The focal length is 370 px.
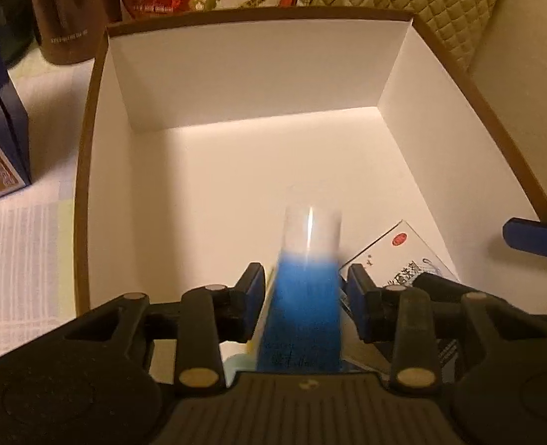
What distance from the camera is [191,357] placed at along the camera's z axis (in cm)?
7.2

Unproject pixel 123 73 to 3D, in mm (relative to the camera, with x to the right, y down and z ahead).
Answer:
(-115, -107, 246)

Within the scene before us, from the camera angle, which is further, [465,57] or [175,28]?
[465,57]

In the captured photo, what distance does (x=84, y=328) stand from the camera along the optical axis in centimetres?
8.0

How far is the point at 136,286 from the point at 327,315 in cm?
15.4

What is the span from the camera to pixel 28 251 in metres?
0.25

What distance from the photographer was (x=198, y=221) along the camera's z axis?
28.0cm

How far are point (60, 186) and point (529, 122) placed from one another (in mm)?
784

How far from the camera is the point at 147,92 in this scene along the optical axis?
0.27 metres

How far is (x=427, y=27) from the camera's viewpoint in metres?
0.25

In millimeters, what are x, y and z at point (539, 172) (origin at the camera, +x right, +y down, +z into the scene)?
(539, -88, 612)

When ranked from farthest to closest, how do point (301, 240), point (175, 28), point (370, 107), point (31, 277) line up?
point (370, 107) > point (31, 277) > point (175, 28) > point (301, 240)

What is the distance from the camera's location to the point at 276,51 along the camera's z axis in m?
0.26

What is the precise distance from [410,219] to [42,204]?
31.3 cm

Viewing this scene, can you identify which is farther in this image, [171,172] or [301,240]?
[171,172]

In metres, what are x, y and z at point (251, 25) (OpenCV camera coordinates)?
(-0.018, -0.139, 0.237)

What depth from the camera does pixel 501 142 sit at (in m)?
0.20

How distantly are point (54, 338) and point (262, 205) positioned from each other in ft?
0.75

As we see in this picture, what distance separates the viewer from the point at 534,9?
1.581 ft

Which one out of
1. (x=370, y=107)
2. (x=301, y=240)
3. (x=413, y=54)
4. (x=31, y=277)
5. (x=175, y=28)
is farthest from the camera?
(x=370, y=107)

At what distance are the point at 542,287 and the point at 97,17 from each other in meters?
0.47

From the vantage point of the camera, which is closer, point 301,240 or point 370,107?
point 301,240

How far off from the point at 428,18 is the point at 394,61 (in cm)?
32.3
